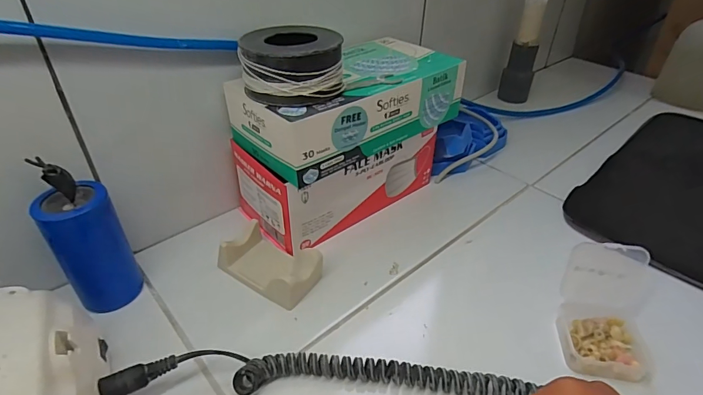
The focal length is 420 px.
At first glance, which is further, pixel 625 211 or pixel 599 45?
pixel 599 45

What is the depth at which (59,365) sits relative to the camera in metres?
0.239

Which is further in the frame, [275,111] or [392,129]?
[392,129]

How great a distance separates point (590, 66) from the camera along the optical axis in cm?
80.5

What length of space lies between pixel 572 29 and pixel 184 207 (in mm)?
788

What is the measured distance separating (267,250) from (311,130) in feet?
0.452

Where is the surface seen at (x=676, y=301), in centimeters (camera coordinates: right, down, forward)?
(29.9, 9.5, 38.3)

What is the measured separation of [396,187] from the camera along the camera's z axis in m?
0.457

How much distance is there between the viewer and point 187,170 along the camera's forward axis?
413mm

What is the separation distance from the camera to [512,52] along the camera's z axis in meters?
0.652

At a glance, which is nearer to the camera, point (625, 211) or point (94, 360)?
point (94, 360)

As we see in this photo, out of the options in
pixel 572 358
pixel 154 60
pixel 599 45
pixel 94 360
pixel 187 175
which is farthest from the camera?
pixel 599 45

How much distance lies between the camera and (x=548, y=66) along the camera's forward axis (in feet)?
2.667

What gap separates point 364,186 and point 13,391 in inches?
11.65

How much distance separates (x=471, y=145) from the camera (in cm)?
52.1

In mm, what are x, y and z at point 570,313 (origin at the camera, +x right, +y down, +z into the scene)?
(181, 96, 344)

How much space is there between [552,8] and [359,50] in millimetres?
499

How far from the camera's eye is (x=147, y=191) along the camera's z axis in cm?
39.1

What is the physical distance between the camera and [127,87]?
0.361 meters

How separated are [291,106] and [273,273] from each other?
0.495 ft

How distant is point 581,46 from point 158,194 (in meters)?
0.846

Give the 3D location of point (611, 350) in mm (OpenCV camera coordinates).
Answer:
(196, 115, 313)

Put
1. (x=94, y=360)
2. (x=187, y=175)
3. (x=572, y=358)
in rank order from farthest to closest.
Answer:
(x=187, y=175), (x=572, y=358), (x=94, y=360)
